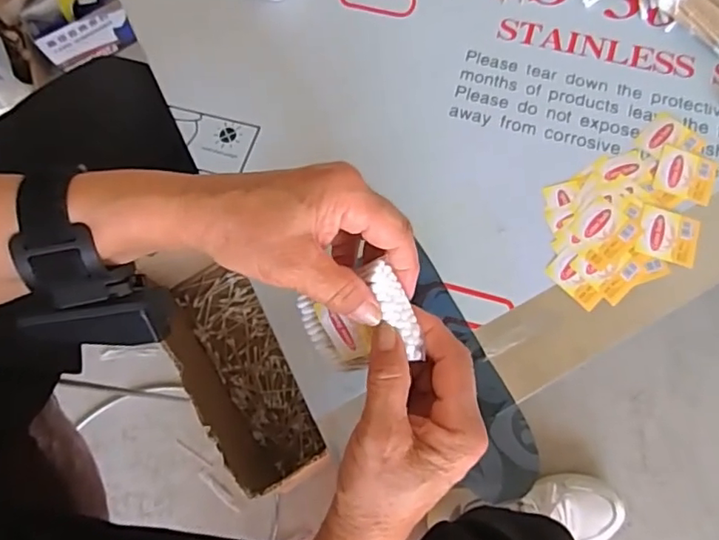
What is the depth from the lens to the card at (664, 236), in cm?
41.7
